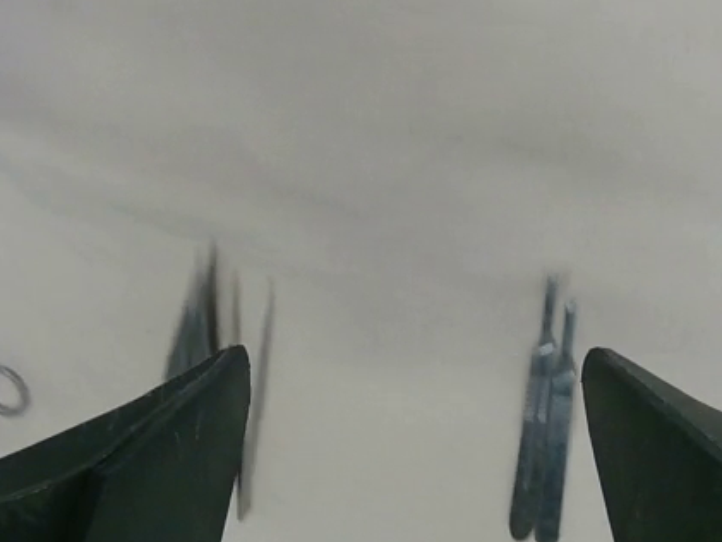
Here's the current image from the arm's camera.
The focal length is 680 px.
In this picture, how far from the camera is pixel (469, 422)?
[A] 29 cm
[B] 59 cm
A
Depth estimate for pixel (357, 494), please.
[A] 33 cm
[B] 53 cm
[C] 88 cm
A
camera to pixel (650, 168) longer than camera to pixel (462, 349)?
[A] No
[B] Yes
A
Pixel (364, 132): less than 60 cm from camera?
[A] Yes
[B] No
A
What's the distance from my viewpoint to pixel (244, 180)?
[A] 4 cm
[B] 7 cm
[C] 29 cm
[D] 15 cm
C
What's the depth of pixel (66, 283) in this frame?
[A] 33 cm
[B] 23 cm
A
